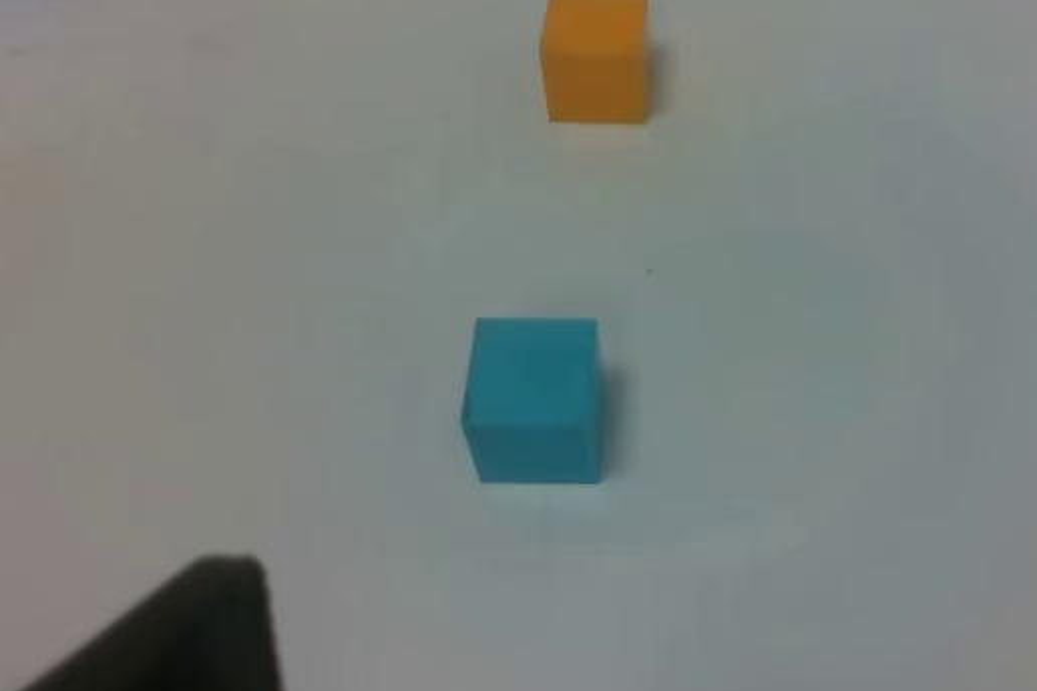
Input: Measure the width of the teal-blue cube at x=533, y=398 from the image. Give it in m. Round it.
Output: 0.04 m
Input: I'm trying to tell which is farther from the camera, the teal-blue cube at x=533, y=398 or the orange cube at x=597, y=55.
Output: the orange cube
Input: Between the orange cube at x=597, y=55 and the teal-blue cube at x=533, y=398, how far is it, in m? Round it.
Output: 0.16 m
